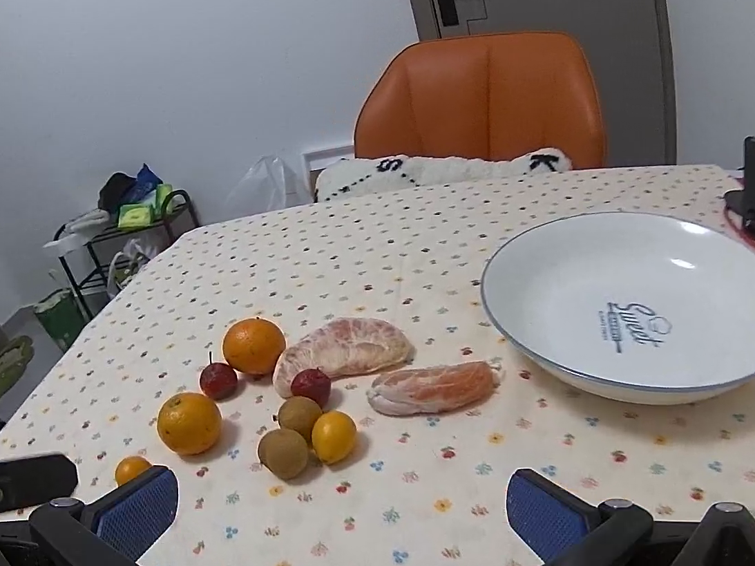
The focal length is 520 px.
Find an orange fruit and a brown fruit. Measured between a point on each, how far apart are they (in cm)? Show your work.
Orange fruit: pixel (188, 423), depth ≈ 28.9 cm
Brown fruit: pixel (284, 451), depth ≈ 26.3 cm
Difference across the image ≈ 6.0 cm
Depth difference = 28.9 - 26.3 = 2.6 cm
Total distance = sqrt(difference across the image^2 + depth difference^2) = sqrt(6.0^2 + 2.6^2) = 6.5 cm
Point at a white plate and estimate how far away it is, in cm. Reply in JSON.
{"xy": [637, 307], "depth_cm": 30.4}
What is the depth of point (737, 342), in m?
0.24
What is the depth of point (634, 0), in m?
1.22
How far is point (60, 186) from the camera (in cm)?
203.4
